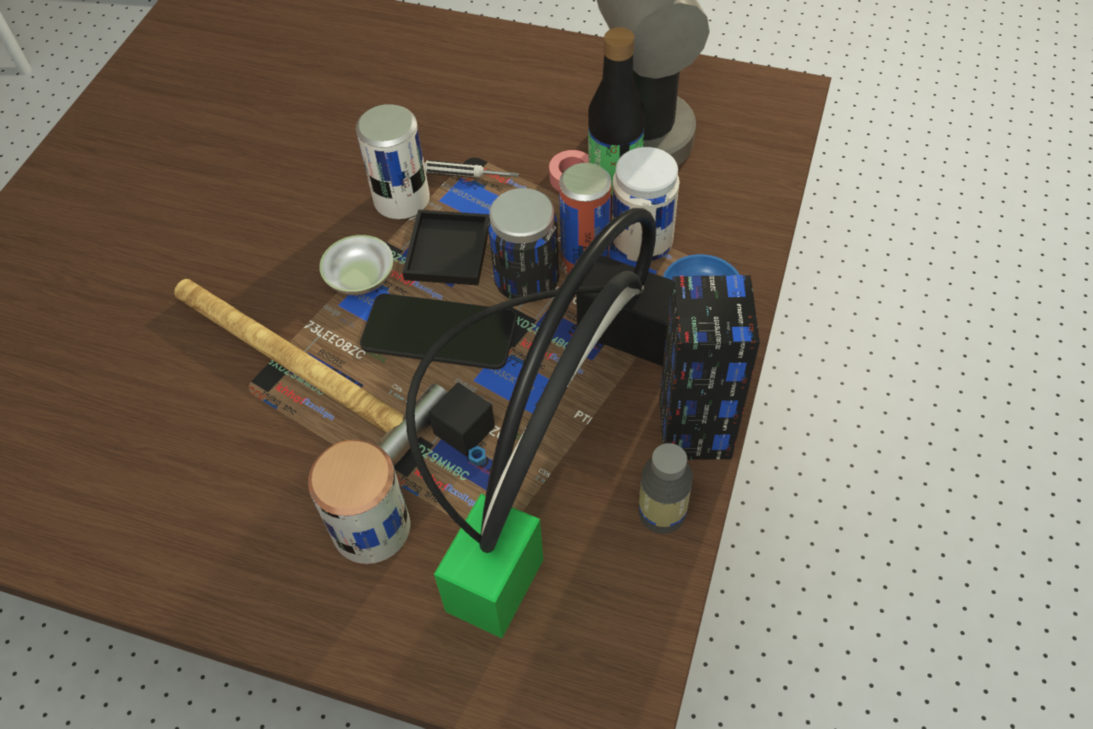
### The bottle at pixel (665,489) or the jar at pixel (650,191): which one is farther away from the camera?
the jar

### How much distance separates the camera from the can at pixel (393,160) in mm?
approx. 1119 millimetres

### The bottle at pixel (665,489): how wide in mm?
approx. 44 millimetres

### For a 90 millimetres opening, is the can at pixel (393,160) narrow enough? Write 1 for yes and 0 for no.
1

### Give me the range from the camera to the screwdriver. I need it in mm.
approx. 1225 millimetres

